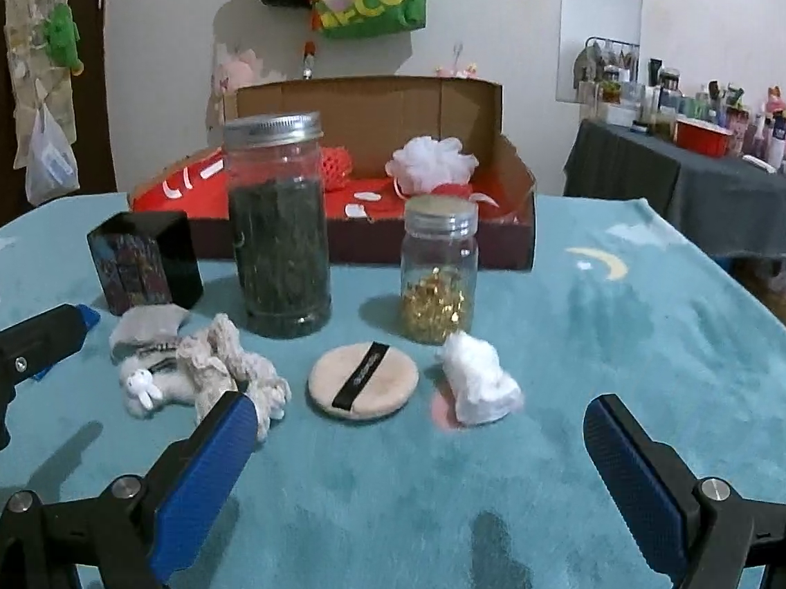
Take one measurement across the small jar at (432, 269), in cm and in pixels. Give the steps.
True span ≈ 4.1 cm
Opposite edges: (401, 269), (476, 270)
Span in the image = √((476 - 401)² + (270 - 269)²) = 75 px
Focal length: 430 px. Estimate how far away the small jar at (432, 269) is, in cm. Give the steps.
Depth = focal length × true span / span in the image = 430 × 4.1 / 75 = 23.5 cm
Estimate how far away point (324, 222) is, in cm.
24.0
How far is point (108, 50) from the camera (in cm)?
120.9
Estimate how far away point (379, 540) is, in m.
0.13
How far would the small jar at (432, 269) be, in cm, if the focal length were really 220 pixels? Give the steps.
Depth = focal length × true span / span in the image = 220 × 4.1 / 75 = 12.0 cm
